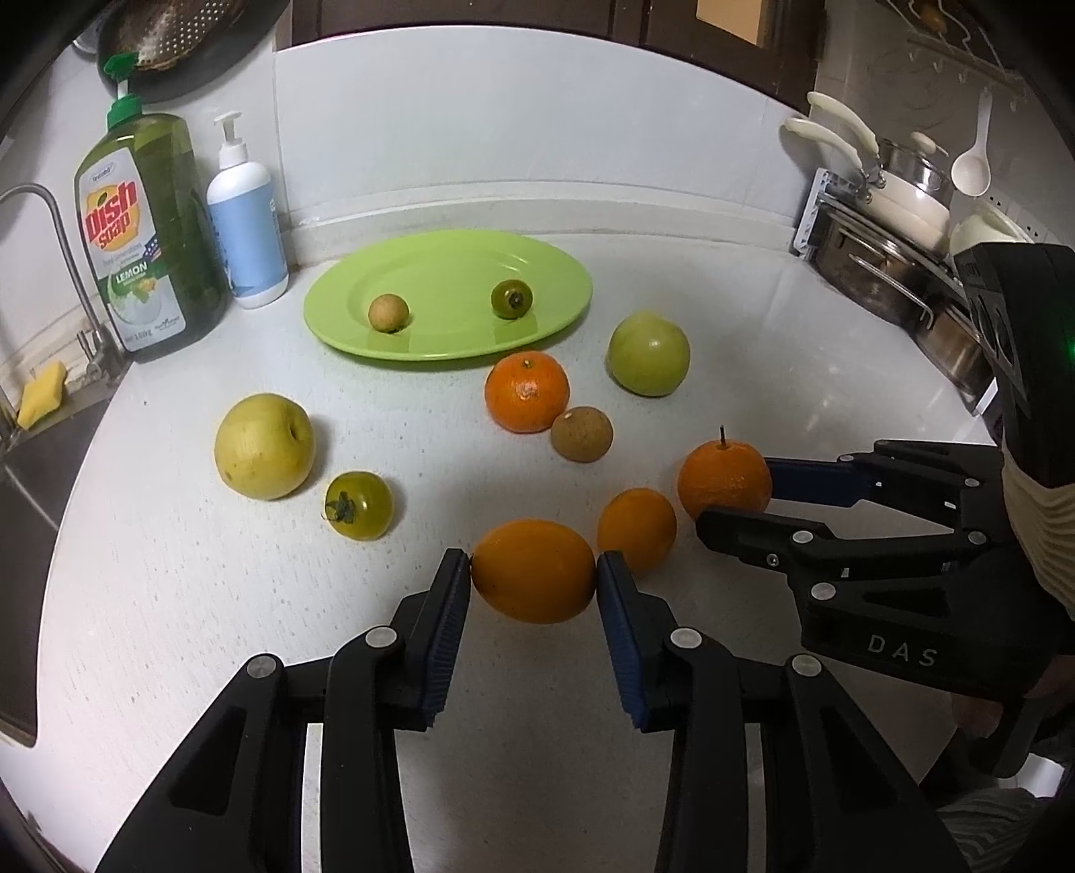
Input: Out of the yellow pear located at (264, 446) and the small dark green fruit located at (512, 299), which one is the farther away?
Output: the small dark green fruit
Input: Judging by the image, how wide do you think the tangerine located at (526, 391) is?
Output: 41 mm
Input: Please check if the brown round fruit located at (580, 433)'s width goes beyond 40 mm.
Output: no
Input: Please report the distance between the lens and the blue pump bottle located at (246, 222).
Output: 236 mm
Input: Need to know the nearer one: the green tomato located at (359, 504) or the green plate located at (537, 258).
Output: the green tomato
